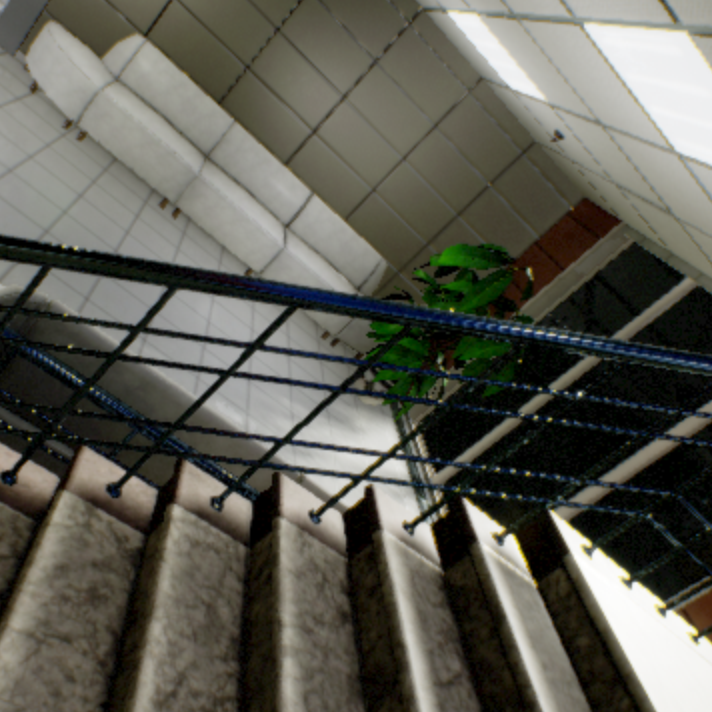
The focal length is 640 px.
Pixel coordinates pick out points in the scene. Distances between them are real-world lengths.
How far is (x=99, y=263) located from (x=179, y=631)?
994 millimetres

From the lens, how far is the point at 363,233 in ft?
26.6

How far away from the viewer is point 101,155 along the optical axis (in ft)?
21.6

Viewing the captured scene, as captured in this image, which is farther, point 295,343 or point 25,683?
point 295,343

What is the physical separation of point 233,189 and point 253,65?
136 cm

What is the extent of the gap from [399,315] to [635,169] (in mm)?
3961

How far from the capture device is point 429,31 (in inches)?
280

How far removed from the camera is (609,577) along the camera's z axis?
2.42 meters

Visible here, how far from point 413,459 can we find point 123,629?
39.9 inches

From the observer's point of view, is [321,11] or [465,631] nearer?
[465,631]

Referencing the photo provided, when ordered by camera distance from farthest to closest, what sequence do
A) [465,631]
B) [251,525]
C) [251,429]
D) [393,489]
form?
[393,489], [251,429], [251,525], [465,631]

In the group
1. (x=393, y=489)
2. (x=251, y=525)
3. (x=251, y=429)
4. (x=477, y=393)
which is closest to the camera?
(x=251, y=525)

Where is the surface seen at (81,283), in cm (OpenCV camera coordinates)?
(-202, -53, 453)

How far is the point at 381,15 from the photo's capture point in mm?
6984

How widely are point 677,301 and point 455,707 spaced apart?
18.3 ft

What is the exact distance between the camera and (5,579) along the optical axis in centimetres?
172

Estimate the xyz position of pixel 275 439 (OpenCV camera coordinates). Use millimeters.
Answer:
(-265, 267, 2012)

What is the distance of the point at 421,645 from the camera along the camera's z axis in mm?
1793

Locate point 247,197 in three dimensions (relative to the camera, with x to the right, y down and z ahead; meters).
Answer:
(-1.26, -1.78, 7.19)

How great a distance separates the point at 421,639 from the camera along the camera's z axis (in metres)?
1.82

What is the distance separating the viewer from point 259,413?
5.22 metres

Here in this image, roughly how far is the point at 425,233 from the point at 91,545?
6.92 metres

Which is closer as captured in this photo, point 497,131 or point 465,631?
point 465,631
